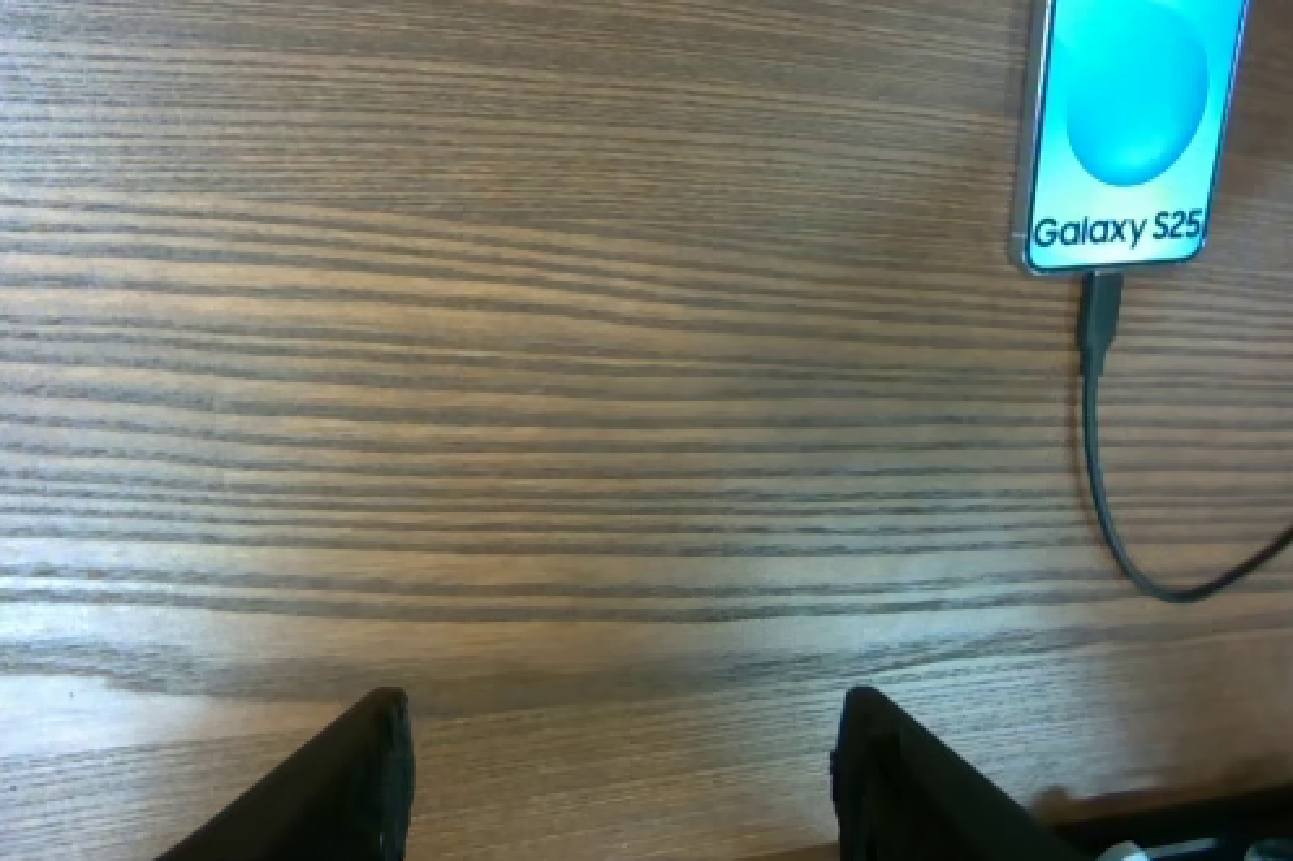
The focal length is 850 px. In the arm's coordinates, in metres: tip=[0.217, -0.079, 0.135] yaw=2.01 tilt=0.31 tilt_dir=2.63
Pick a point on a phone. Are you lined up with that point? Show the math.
Phone: pixel (1135, 53)
Going straight down, the gripper lands at: (490, 412)
Gap right in the image: about 0.192 m
Gap up in the image: about 0.101 m
Image right, in the arm's axes = (cos(yaw), sin(yaw)) = (cos(2.01), sin(2.01)) = (-0.425, 0.905)
Image up, in the arm's axes = (-sin(yaw), cos(yaw)) = (-0.905, -0.425)
Move = gap right * image right + gap up * image up = 0.192 * (-0.425, 0.905) + 0.101 * (-0.905, -0.425) = (-0.173, 0.131) m
New position = tip + move = (0.217, -0.079) + (-0.173, 0.131) = (0.044, 0.052) m
Distance to move = sqrt((-0.173)^2 + 0.131^2) = 0.217 m
Lined up (within 0.02 m)? 0.217 >= 0.02, so no
